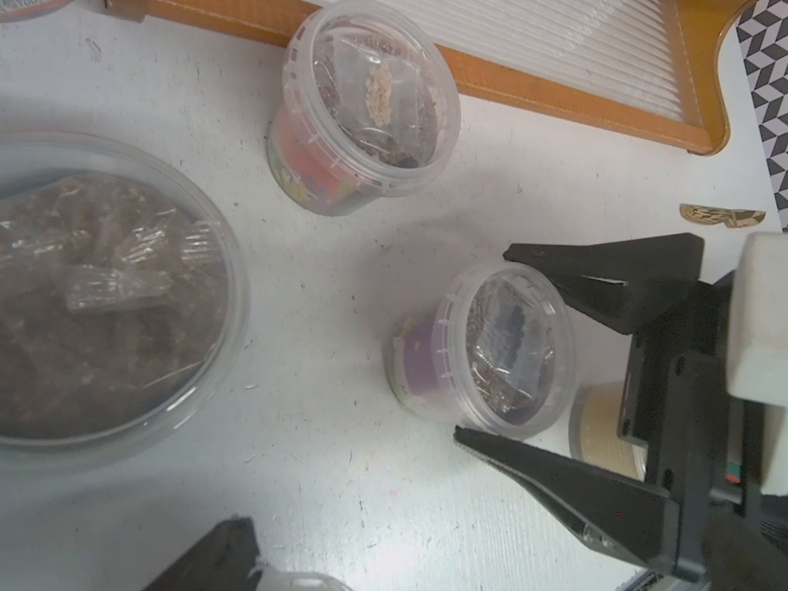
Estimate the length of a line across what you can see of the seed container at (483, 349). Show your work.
Physical size: about 6.4 cm
Opposite edges: (441, 299), (544, 430)
Size in the image = sqrt((544 - 441)^2 + (430 - 299)^2) = 167 px
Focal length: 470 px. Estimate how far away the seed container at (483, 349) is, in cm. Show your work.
Distance = focal length * physical size / size in the image = 470 * 6.4 / 167 = 18.0 cm
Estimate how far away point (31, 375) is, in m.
0.112
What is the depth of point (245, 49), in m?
0.222
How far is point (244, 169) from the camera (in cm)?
21.0
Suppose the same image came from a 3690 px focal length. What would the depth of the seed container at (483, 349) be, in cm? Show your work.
Distance = focal length * physical size / size in the image = 3690 * 6.4 / 167 = 141.4 cm
